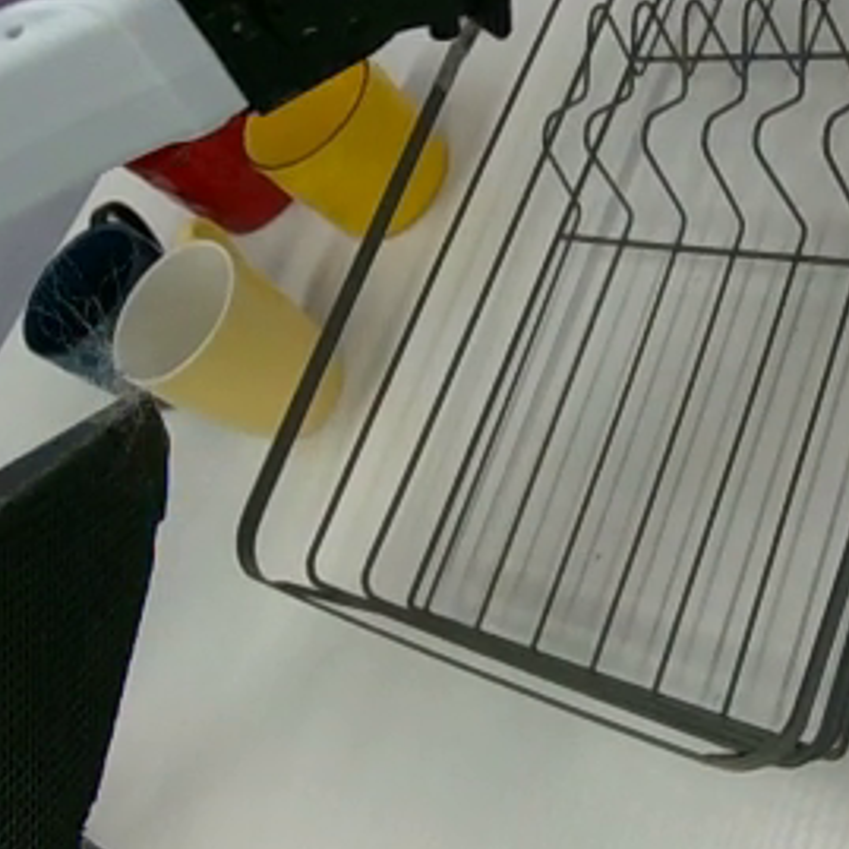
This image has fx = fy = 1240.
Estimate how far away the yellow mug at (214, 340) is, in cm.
61.2
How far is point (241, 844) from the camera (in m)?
0.557
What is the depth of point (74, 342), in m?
0.711
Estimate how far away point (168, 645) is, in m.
0.642
